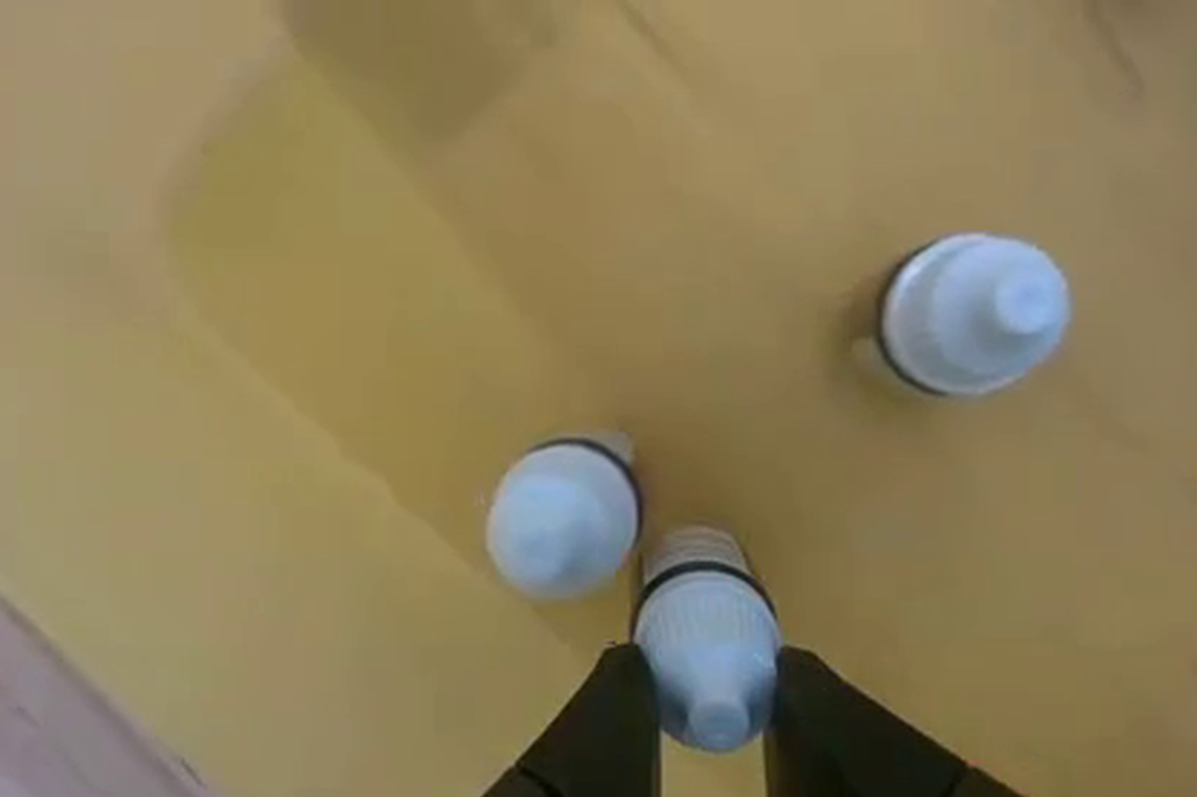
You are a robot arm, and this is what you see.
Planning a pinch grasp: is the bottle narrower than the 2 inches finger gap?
yes
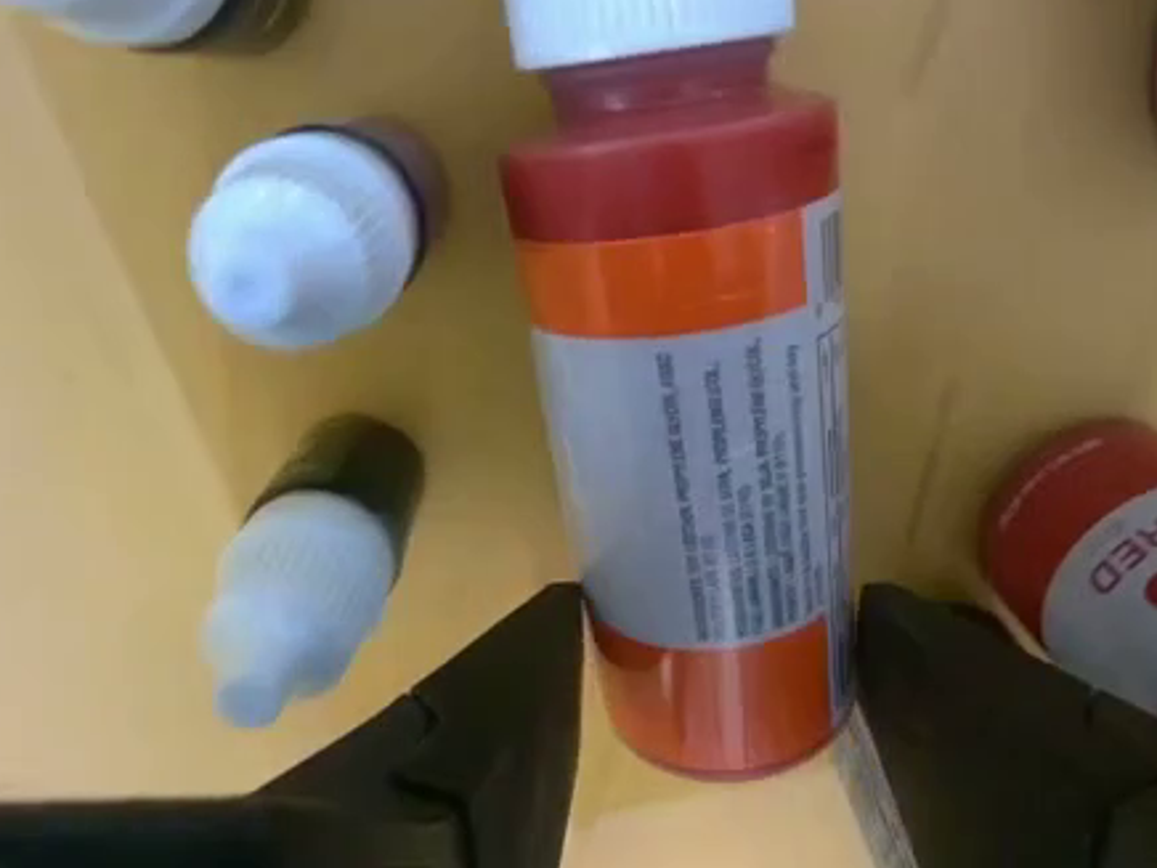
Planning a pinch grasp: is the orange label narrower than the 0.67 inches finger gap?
no
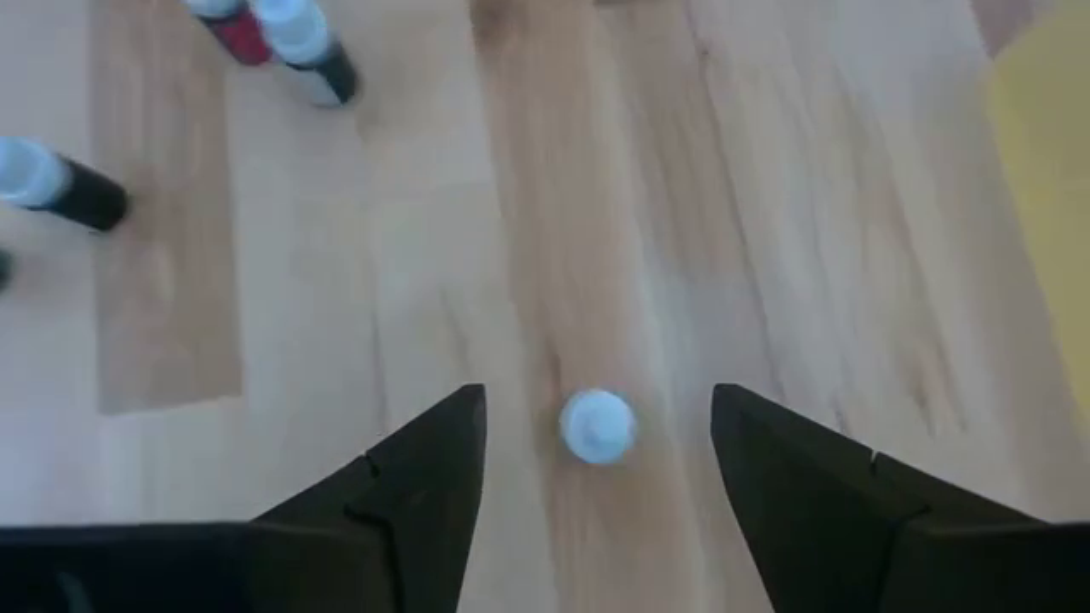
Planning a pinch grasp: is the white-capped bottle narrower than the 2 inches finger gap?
yes
